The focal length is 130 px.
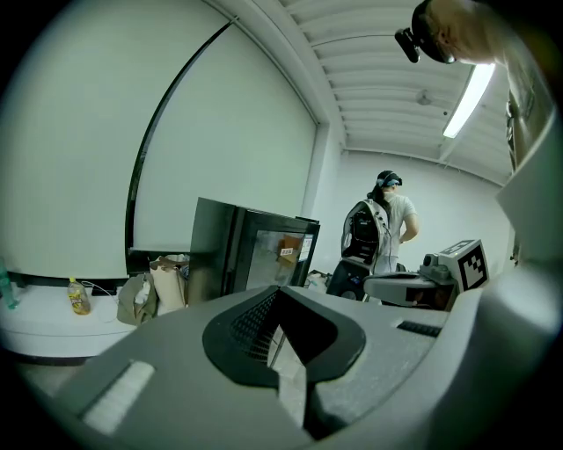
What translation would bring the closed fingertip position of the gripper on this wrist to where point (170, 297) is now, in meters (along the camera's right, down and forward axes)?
(-0.572, 0.337, 0.410)

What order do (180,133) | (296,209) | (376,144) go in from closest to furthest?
1. (180,133)
2. (296,209)
3. (376,144)

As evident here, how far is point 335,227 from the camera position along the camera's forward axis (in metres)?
2.378

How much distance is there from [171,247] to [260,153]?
93.9cm

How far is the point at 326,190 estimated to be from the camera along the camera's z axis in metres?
1.940

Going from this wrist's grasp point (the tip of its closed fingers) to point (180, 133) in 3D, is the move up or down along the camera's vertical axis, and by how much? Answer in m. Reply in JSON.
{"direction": "up", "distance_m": 0.541}

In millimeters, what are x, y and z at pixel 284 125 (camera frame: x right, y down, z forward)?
(53, -946, 1124)

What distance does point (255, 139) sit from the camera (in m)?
0.931

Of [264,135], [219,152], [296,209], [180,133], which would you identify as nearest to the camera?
[180,133]

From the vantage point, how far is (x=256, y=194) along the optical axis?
3.593ft

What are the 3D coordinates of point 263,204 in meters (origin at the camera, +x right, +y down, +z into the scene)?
(-0.141, -0.163, 1.183)

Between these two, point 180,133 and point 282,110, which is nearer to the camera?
point 180,133

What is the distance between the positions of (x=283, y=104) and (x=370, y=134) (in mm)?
1891

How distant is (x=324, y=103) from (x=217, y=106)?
1390 millimetres

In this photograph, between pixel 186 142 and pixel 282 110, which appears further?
pixel 282 110

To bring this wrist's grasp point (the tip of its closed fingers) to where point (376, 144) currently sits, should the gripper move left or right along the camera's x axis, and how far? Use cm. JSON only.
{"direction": "right", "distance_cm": 181.5}

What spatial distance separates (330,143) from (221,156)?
1638 mm

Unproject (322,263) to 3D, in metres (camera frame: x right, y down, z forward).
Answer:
(0.843, 0.799, 2.467)

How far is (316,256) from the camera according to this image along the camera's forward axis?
7.360 feet

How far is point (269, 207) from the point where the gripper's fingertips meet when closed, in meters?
1.168

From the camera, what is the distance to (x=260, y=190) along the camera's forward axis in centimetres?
111.6

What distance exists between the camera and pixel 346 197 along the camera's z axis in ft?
7.562

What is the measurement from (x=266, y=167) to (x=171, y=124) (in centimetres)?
77.2

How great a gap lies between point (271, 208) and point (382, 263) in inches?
40.25

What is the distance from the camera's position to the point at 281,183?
130.6 cm

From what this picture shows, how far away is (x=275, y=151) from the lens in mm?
1131
